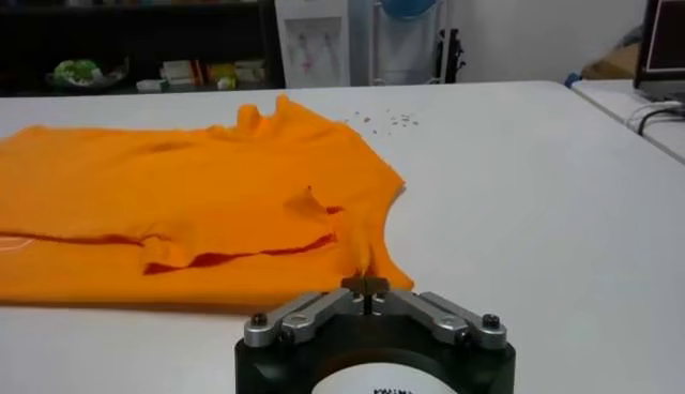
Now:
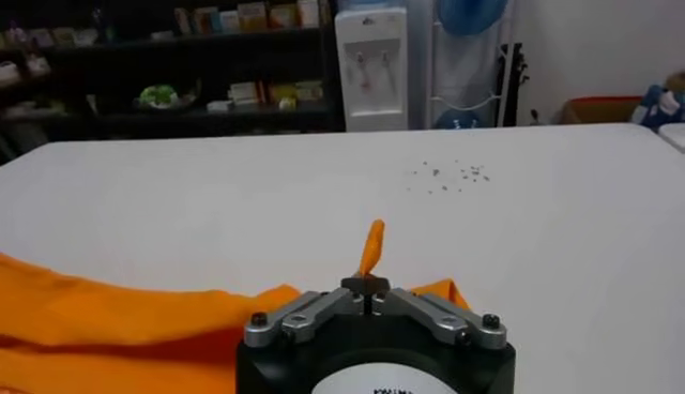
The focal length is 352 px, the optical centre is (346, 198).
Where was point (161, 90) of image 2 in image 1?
[80, 65]
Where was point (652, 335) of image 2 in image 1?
[560, 240]
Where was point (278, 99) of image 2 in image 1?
[217, 78]
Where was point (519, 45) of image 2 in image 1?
[455, 31]
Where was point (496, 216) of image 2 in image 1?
[423, 154]
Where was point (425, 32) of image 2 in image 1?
[367, 15]
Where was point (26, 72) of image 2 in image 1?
out of view
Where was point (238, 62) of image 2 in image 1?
[171, 39]
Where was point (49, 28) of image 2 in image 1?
out of view
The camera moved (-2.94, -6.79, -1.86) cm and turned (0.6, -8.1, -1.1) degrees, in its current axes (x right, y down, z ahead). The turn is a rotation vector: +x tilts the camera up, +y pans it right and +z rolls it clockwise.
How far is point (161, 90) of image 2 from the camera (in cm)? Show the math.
In image 1: (80, 65)
Lens distortion: small
Corrected for the turn = (80, 65) rotated by (-0.6, 8.1, 1.1) degrees = (154, 76)
Shift in y = 76 - 90 = -14 px
Pixels from centre = 76 - 198 = -122 px
Depth = (focal length * move down - pixels from centre * move ahead) / shift = (352 * (-6.79) - (-122) * (-1.86)) / (-14) = (-2390.08 - 226.92) / (-14) = -2617 / (-14) = 186.9 cm
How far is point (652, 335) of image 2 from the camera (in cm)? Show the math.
In image 1: (560, 240)
Lens distortion: small
Corrected for the turn = (560, 240) rotated by (-0.6, 8.1, 1.1) degrees = (634, 253)
Shift in y = 253 - 335 = -82 px
Pixels from centre = 253 - 198 = 55 px
Depth = (focal length * move down - pixels from centre * move ahead) / shift = (352 * (-6.79) - 55 * (-1.86)) / (-82) = (-2390.08 - (-102.3)) / (-82) = -2287.78 / (-82) = 27.9 cm
